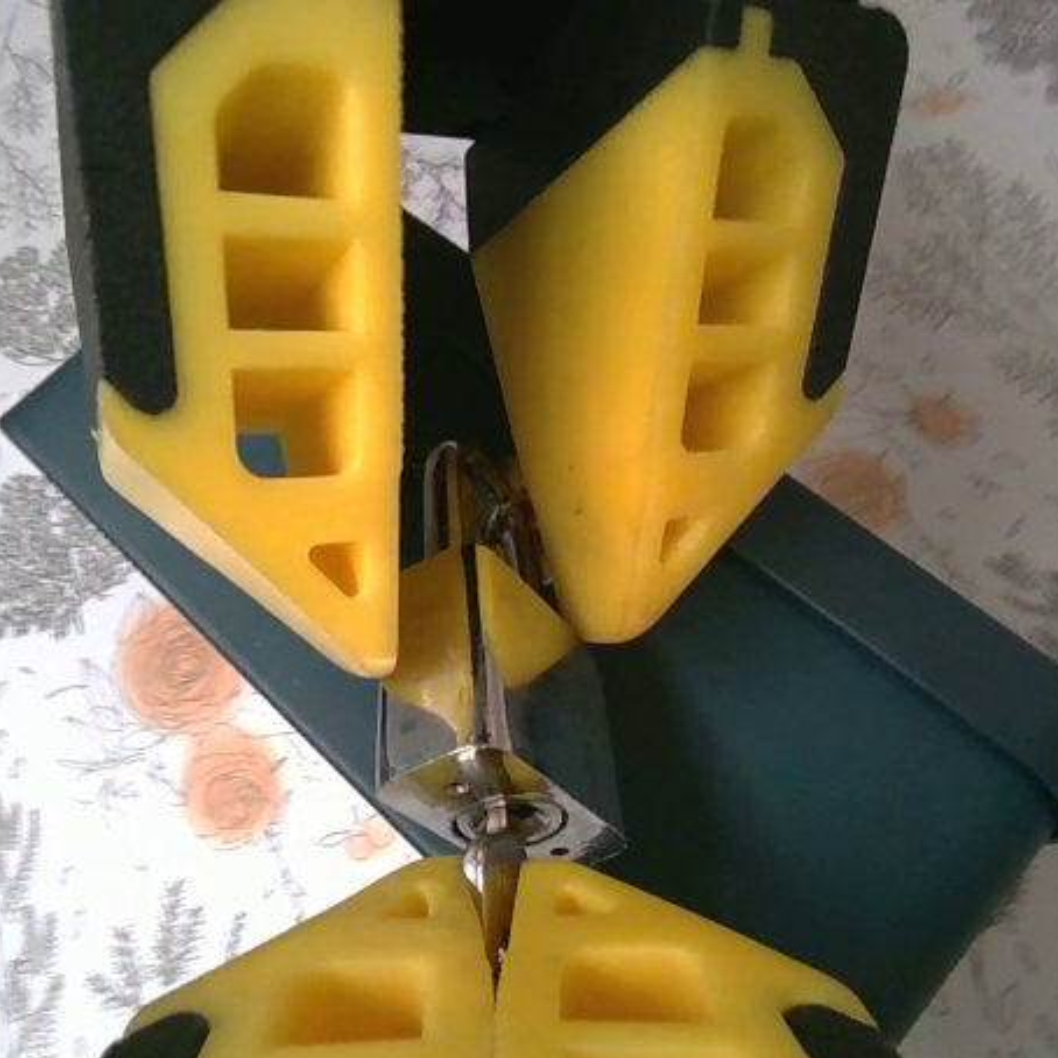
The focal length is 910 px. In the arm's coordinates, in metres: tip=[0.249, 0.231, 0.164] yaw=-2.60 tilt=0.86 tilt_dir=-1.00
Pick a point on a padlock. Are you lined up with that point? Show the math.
Padlock: pixel (492, 704)
Spot straight below the gripper: (513, 942)
Offset right in the picture ≈ 0.001 m
Offset up in the picture ≈ 0.017 m
Picture right, in the arm's axes = (cos(yaw), sin(yaw)) = (cos(-2.60), sin(-2.60)) = (-0.857, -0.516)
Picture up, in the arm's axes = (-sin(yaw), cos(yaw)) = (0.516, -0.857)
Move = offset right × picture right + offset up × picture up = 0.001 × (-0.857, -0.516) + 0.017 × (0.516, -0.857) = (0.008, -0.015) m
New position = tip + move = (0.249, 0.231) + (0.008, -0.015) = (0.257, 0.216) m
Distance to move = √(0.008² + (-0.015)²) = 0.017 m
Lined up (within 0.02 m)? 0.017 < 0.02, so yes
